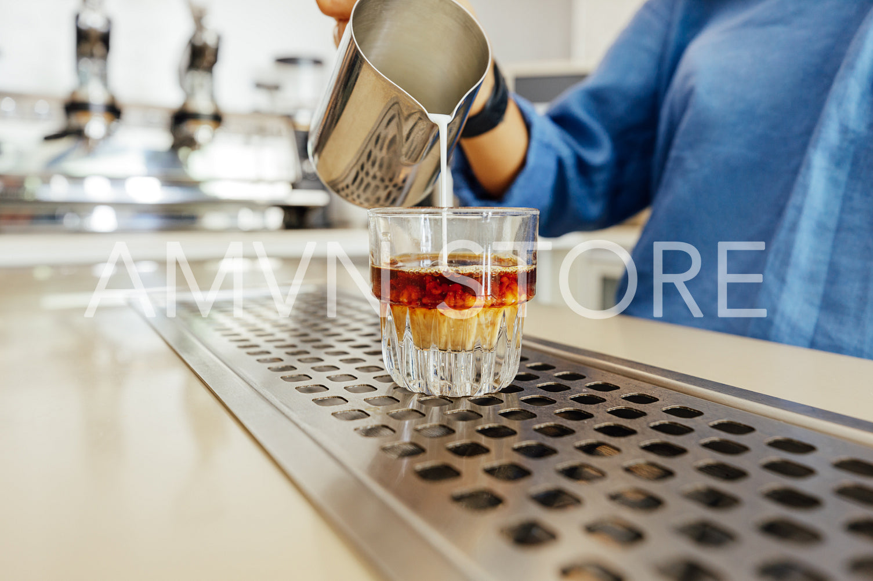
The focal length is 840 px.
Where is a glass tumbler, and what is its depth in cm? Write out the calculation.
Pixel: (453, 293)
Opposite edges: (451, 396), (455, 208)
Size in pixels = sqrt((455 - 451)^2 + (396 - 208)^2) = 188 px
Physical size: about 9.0 cm
Depth = focal length * physical size / size in pixels = 840 * 9.0 / 188 = 40.2 cm
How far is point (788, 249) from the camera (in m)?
0.59
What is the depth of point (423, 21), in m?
0.46
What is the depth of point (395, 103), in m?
0.43
